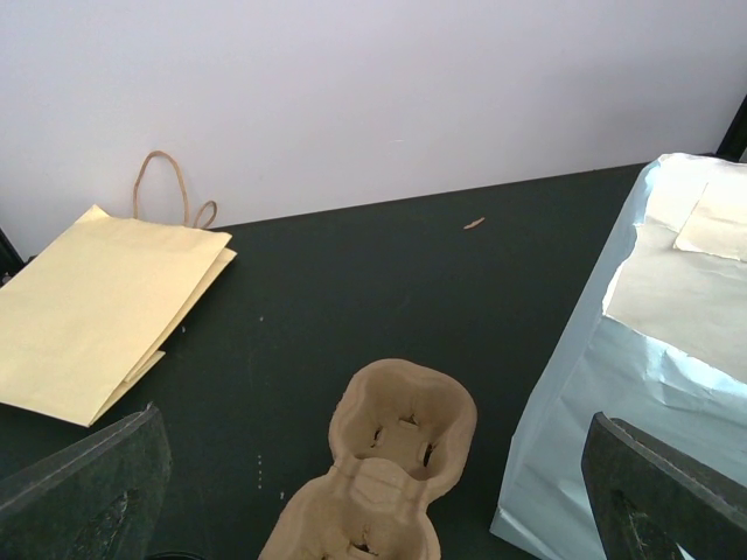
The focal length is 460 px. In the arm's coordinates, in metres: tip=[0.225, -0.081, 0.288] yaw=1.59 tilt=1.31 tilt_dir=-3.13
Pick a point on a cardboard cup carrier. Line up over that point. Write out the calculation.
Cardboard cup carrier: pixel (403, 403)
Spot straight below the gripper: below the image
Gap right in the image ≈ 0.019 m
Gap up in the image ≈ 0.180 m
Image right, in the arm's axes = (cos(yaw), sin(yaw)) = (cos(1.59), sin(1.59)) = (-0.019, 1.000)
Image up, in the arm's axes = (-sin(yaw), cos(yaw)) = (-1.000, -0.019)
Move = gap right · image right + gap up · image up = 0.019 · (-0.019, 1.000) + 0.180 · (-1.000, -0.019) = (-0.180, 0.016) m
Goal = tip + move = (0.225, -0.081) + (-0.180, 0.016) = (0.045, -0.065) m
Length of the move = √((-0.180)² + 0.016²) = 0.181 m
Lined up already (within 0.02 m)? 0.181 ≥ 0.02, so no
